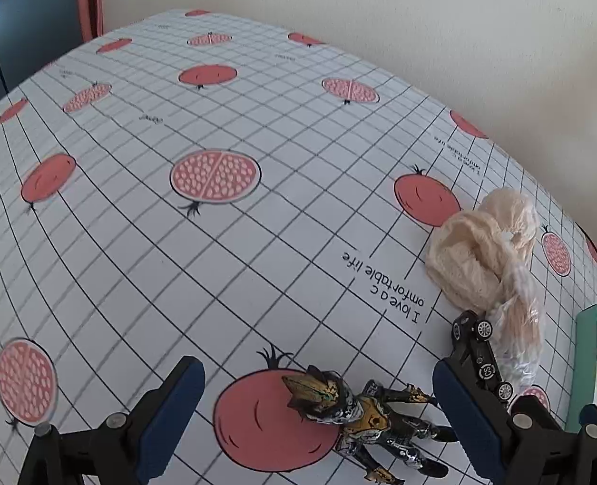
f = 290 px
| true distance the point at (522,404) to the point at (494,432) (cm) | 7.5 |
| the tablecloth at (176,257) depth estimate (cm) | 17.9 |
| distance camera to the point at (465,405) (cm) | 7.2 |
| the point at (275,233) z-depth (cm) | 19.8 |
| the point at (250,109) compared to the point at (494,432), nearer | point at (494,432) |
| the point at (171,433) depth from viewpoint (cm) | 7.1 |
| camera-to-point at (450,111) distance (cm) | 35.2 |
